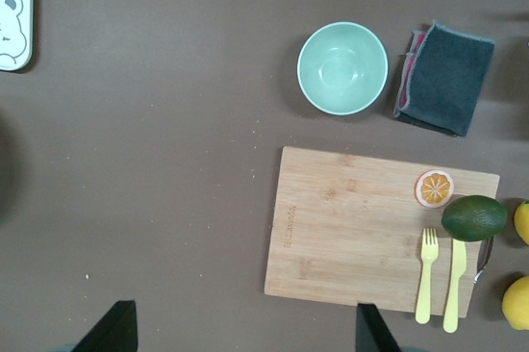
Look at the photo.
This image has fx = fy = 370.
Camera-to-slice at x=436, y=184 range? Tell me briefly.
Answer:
Somewhere near 55 cm.
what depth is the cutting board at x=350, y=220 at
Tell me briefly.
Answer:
Close to 57 cm.
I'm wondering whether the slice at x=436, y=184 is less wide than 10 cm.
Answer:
yes
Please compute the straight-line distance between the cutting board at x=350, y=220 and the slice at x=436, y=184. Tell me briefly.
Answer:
The distance is about 14 cm.
